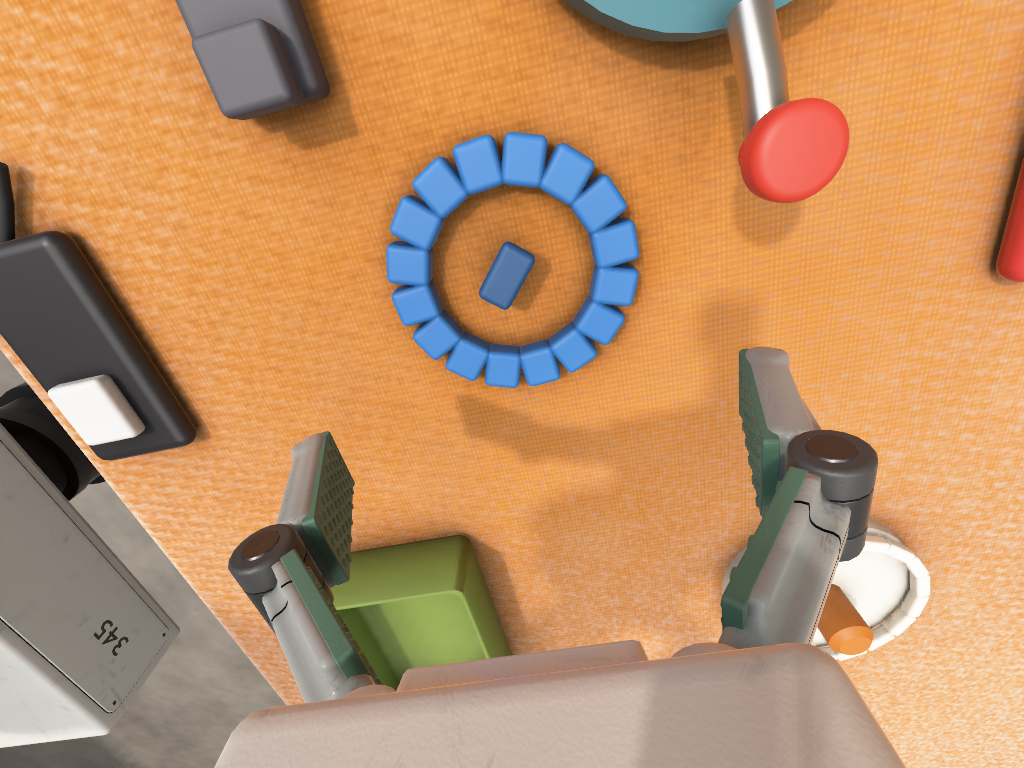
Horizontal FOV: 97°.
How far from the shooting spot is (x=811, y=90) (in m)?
0.184

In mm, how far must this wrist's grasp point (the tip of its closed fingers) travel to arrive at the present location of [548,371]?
74

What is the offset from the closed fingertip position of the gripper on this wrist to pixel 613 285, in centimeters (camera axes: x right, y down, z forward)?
(4.0, -5.8, 5.0)

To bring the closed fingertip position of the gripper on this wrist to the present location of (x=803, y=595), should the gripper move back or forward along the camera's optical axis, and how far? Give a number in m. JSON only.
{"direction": "back", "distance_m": 0.081}

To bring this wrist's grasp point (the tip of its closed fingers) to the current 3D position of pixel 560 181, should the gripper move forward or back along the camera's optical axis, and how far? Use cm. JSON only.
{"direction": "forward", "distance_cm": 3.0}

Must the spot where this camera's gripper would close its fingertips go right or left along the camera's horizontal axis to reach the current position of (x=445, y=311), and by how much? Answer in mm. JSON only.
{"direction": "left", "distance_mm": 40}

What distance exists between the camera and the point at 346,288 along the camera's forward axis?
223 millimetres

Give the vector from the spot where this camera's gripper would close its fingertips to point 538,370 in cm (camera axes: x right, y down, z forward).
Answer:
(0.7, -2.0, 7.0)

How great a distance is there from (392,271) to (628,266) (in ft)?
0.355

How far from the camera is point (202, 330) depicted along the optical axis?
0.769 ft

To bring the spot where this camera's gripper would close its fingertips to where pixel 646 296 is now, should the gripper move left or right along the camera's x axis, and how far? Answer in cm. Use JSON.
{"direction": "right", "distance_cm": 6.0}

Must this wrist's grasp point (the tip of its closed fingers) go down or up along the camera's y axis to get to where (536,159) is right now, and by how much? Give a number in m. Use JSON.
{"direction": "up", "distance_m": 0.104}

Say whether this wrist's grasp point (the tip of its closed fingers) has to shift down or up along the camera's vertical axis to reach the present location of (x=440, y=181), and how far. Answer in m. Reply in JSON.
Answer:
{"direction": "up", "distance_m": 0.097}

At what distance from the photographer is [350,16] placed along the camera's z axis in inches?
6.87

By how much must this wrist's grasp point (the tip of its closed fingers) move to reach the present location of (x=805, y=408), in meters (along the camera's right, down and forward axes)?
(0.067, -0.007, -0.044)

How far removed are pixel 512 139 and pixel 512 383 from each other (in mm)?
110

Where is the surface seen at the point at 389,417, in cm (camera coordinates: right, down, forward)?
(-7.0, 1.9, 25.8)

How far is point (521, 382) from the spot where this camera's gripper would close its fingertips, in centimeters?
9.0

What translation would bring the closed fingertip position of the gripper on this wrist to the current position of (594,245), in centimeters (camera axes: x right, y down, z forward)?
(3.0, -7.4, 4.3)

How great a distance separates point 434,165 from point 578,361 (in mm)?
109
